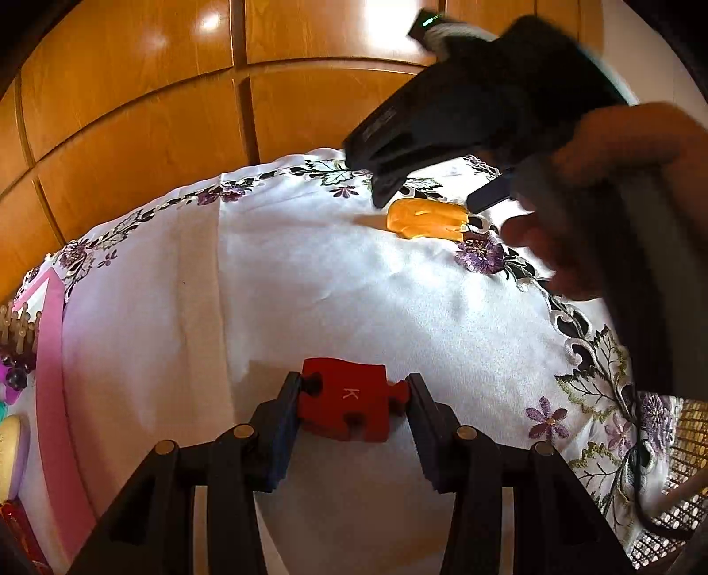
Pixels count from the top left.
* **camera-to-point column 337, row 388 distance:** 108 mm.
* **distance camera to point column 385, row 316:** 156 mm.
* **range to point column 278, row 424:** 81 mm.
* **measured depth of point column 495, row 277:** 180 mm.
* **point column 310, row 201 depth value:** 252 mm.
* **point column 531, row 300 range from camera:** 164 mm.
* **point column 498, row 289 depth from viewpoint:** 172 mm.
